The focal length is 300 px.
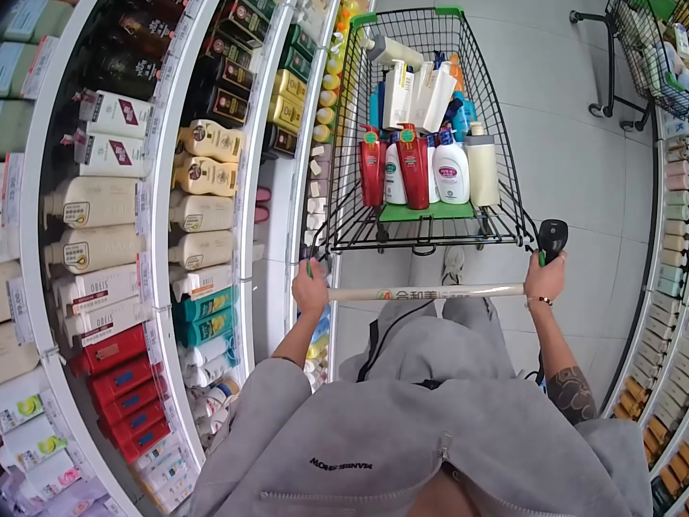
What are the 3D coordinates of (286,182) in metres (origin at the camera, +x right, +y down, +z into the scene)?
(-0.222, -0.283, 1.078)

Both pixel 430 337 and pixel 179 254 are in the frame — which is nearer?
pixel 430 337

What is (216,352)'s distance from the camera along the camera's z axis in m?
0.755

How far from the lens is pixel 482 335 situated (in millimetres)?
524

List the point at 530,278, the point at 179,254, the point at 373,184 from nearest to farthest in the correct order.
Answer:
1. the point at 530,278
2. the point at 179,254
3. the point at 373,184

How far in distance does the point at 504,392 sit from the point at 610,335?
1655 millimetres

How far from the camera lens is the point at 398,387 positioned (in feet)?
1.264

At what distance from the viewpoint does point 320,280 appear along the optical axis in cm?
62.9

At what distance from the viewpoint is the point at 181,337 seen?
668mm

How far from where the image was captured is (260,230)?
1.168 meters

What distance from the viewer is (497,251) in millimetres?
1350

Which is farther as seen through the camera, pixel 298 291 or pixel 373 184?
pixel 373 184

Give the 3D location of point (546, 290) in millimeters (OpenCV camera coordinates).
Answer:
(374, 60, 459)

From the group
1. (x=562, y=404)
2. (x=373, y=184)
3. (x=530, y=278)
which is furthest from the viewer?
(x=373, y=184)

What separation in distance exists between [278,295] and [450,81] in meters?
0.961

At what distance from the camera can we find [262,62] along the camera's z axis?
722 mm

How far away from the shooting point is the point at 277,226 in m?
1.116

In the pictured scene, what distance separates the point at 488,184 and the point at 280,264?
0.783 metres

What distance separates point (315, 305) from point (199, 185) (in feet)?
1.311

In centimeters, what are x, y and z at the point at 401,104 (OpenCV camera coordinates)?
(16.1, -47.7, 81.5)

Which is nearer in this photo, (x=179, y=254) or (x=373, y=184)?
(x=179, y=254)

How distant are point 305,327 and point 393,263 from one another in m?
1.050

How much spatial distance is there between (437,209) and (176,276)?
2.411 ft
